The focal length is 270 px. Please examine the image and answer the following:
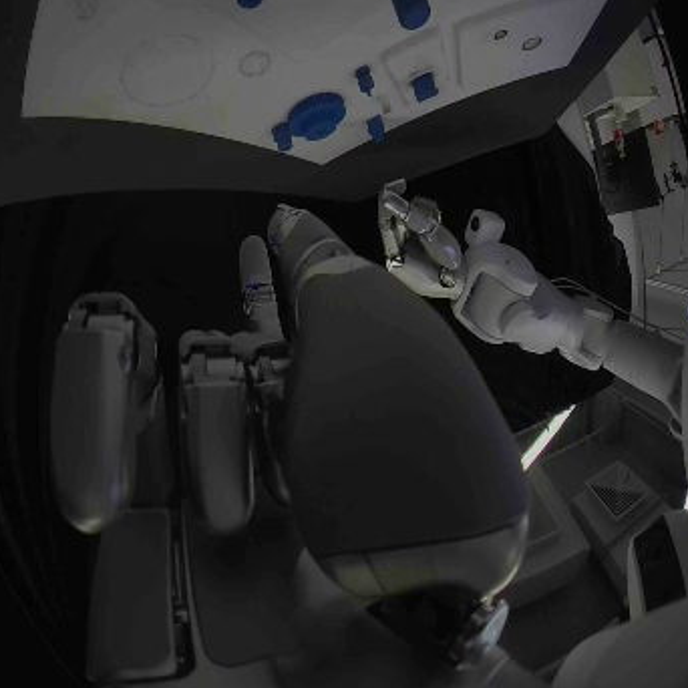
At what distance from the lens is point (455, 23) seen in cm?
14.5

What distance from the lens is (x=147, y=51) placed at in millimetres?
91

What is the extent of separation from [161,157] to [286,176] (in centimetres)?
23.4

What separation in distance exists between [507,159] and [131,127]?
1374mm

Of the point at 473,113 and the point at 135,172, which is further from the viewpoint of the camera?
the point at 473,113

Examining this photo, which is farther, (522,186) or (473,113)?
(522,186)

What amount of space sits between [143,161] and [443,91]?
13.47 inches

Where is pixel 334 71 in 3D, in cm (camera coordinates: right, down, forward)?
(-0.4, -18.8, 18.5)

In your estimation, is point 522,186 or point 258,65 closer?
point 258,65

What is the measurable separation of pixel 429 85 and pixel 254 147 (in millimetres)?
206

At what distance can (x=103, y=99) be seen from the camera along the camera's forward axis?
0.101 m

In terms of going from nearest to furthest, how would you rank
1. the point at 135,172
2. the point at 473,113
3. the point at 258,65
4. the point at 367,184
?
1. the point at 258,65
2. the point at 135,172
3. the point at 473,113
4. the point at 367,184

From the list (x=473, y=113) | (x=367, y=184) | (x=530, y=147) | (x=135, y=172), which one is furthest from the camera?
(x=530, y=147)

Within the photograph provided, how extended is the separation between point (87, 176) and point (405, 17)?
29.1 cm

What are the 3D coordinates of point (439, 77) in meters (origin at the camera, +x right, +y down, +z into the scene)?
(0.106, -0.217, 0.216)

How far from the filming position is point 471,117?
35.9cm

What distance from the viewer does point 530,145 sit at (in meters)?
0.994

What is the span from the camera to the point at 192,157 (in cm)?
23.7

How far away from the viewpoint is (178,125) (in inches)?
6.85

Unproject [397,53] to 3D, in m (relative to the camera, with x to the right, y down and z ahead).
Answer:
(0.050, -0.193, 0.171)

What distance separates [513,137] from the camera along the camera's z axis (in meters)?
0.508

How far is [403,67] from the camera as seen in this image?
0.189 m

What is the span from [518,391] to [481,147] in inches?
38.11
